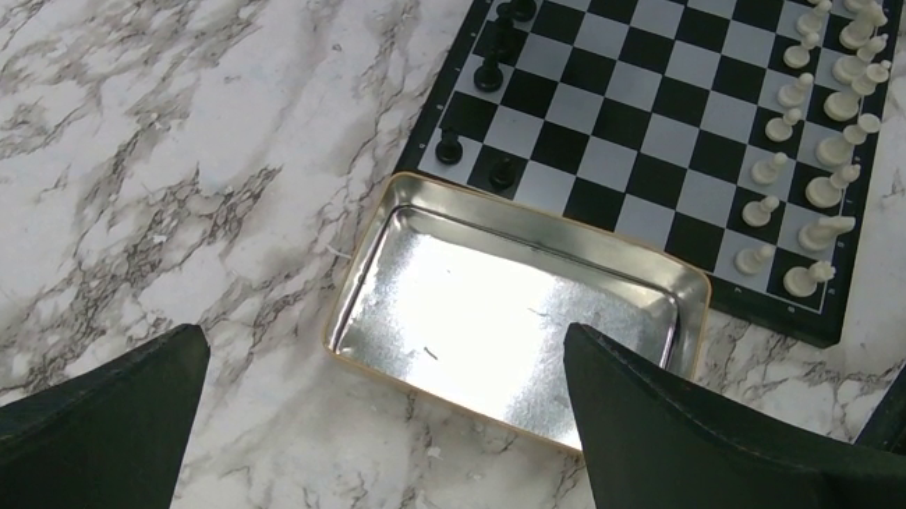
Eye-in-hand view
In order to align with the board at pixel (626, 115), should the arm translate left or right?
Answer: right
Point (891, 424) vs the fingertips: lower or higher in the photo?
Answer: lower
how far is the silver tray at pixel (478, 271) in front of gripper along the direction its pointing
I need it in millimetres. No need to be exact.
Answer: 157
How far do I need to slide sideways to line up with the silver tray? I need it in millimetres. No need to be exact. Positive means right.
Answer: +50
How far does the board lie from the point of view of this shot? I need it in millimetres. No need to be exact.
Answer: 398
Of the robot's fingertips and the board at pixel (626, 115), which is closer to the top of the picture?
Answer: the board at pixel (626, 115)
